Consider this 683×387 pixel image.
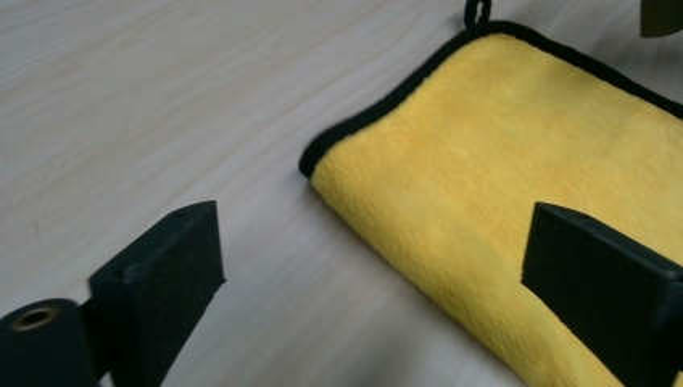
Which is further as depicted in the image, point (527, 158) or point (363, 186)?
point (527, 158)

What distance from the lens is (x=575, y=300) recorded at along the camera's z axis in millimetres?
80

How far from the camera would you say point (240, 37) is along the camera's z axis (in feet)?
0.781

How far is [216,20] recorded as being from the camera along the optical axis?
0.815 ft

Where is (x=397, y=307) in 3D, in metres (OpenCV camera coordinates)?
(0.023, 0.047, 0.144)

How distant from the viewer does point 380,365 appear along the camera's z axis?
131 mm

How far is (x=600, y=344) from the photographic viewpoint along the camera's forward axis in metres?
0.073

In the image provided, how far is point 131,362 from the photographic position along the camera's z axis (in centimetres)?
6.1

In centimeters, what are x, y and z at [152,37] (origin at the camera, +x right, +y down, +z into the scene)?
(-12.8, -10.5, 23.4)

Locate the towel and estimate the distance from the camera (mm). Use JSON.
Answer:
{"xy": [516, 137], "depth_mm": 193}

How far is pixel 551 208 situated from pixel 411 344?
0.253ft

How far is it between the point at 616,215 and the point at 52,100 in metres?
0.307

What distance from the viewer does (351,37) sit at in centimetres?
24.4

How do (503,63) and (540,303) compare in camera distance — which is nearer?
(540,303)

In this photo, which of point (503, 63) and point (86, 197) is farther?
point (503, 63)

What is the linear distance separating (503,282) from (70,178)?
0.667 ft

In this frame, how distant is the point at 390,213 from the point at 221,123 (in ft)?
0.361

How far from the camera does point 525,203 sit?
169 mm
